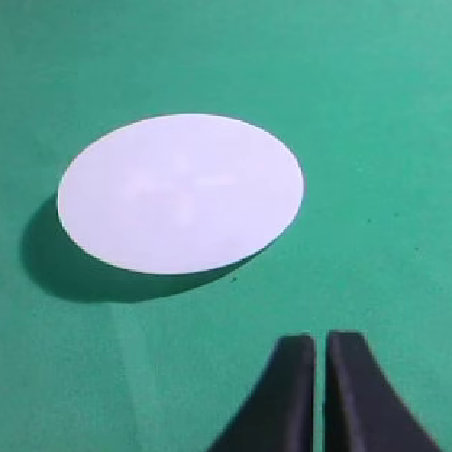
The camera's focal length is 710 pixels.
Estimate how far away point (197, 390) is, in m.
0.268
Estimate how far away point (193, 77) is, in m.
0.447
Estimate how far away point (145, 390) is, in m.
0.271
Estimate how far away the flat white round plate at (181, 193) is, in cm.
33.8
